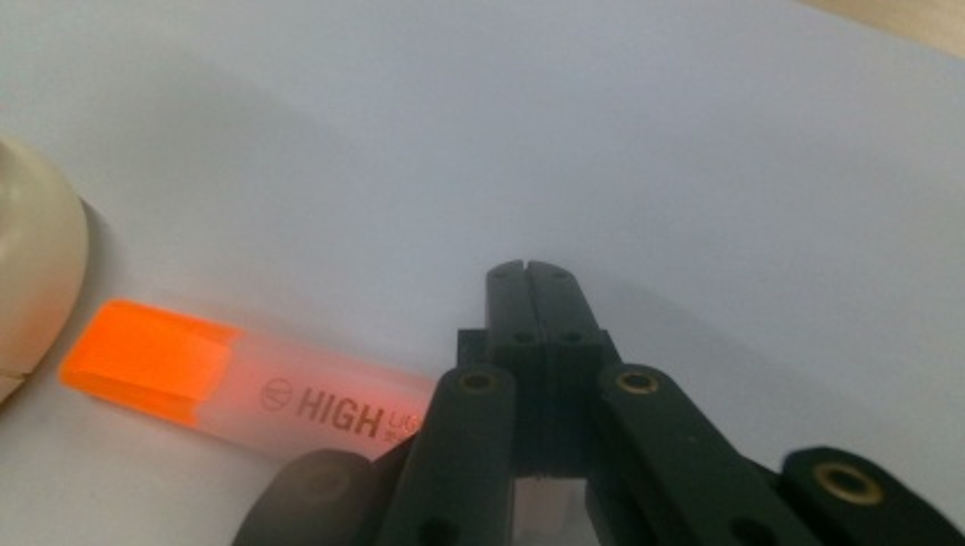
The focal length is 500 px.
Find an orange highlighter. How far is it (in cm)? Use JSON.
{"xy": [290, 399], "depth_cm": 10.5}
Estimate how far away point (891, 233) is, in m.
0.125
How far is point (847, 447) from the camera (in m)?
0.103
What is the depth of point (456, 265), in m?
0.133
